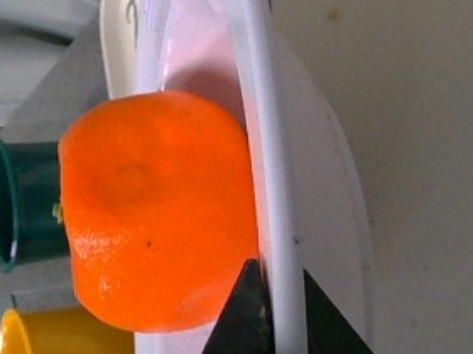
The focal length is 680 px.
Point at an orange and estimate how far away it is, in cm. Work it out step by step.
Position in the image: (154, 166)
Edge pixels: (145, 95), (174, 329)
Size in the image = √((174 − 145)² + (329 − 95)²) = 236 px
Physical size ≈ 5.6 cm
Distance = focal length × physical size / size in the image = 680 × 5.6 / 236 = 16.1 cm
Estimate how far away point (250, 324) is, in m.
0.082
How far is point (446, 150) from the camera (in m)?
0.177
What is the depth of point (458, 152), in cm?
17.4
